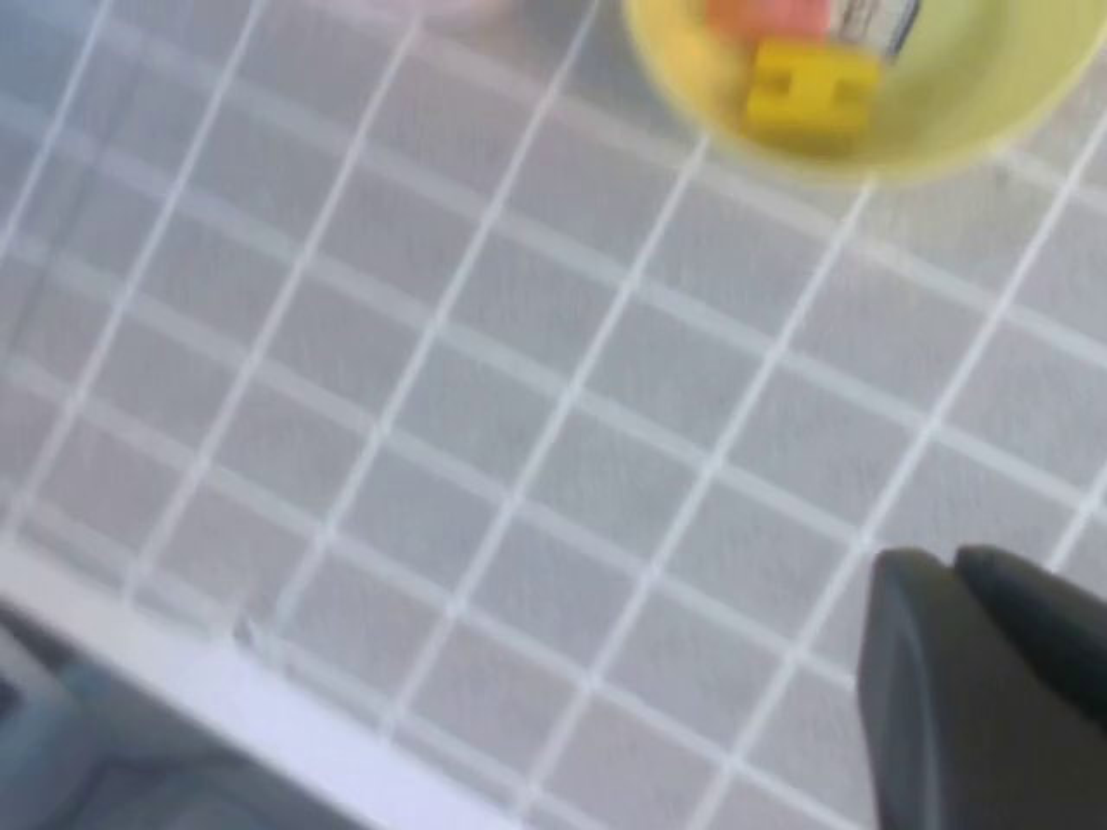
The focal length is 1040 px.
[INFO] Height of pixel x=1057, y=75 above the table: 0.040 m.
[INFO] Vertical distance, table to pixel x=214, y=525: 0.000 m.
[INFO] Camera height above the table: 0.316 m.
